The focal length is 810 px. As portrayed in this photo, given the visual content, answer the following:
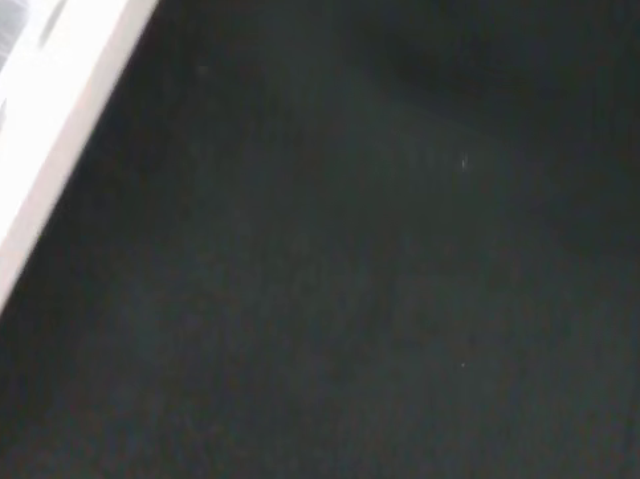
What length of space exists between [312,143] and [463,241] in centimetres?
6.7

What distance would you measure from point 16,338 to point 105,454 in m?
0.043

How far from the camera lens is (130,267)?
0.260 metres

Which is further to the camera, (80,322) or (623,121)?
(623,121)

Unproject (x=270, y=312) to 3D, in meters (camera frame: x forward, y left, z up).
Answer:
(0.270, 0.016, -0.025)

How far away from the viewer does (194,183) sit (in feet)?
0.902

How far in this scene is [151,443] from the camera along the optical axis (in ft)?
0.810

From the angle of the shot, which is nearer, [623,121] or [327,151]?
[327,151]

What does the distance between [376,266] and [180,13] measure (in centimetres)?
11.6

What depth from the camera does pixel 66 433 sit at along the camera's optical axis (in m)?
0.240

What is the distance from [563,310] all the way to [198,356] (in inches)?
5.50

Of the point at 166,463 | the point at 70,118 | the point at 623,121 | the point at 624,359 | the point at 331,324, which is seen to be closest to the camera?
the point at 70,118

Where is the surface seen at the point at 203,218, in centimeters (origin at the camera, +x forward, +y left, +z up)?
(27.2, 3.9, 0.7)

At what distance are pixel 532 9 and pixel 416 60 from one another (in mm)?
66

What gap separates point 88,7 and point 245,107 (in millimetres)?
89

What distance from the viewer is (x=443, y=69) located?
322 mm

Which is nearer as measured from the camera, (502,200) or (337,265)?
(337,265)

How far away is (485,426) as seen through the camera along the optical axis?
0.928ft

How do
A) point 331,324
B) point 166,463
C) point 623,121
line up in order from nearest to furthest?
point 166,463, point 331,324, point 623,121

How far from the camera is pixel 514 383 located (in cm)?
29.1

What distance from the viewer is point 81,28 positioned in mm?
207

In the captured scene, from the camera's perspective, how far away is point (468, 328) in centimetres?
29.2

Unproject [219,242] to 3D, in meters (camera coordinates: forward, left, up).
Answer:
(0.271, 0.034, -0.001)
